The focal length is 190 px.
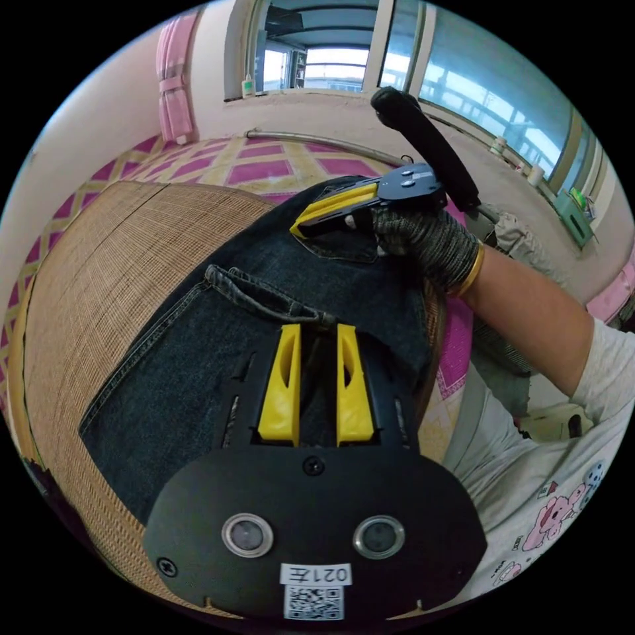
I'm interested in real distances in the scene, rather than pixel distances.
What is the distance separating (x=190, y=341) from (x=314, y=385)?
135 millimetres

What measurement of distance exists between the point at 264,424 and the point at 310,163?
25.50 inches

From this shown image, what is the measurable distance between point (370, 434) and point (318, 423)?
3.93 inches

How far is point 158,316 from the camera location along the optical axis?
170 mm

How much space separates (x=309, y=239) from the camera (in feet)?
0.800

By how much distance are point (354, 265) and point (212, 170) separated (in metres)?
0.580

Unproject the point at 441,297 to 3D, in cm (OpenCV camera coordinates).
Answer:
(17.5, -3.6, 23.6)

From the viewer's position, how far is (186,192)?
0.315 metres

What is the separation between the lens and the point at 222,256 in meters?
0.214

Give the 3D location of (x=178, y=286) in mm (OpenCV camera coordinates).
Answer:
(-176, -45, 191)

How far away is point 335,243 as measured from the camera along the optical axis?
0.243 metres

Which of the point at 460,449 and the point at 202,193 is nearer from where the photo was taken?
the point at 460,449

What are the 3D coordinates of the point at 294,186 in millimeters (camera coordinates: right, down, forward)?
(-57, -300, 348)

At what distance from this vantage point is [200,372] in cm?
15.4

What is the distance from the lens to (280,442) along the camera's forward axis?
0.200 ft

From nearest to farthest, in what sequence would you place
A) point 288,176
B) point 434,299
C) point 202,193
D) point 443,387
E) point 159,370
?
point 159,370, point 443,387, point 434,299, point 202,193, point 288,176

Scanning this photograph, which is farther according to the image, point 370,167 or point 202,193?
point 370,167

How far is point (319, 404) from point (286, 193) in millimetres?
384

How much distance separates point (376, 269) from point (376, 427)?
20.6 cm

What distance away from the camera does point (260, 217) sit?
0.254 meters

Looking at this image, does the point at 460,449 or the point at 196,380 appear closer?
the point at 196,380

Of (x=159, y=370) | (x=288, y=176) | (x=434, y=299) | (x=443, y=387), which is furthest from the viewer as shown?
(x=288, y=176)

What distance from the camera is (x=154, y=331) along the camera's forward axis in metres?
0.161
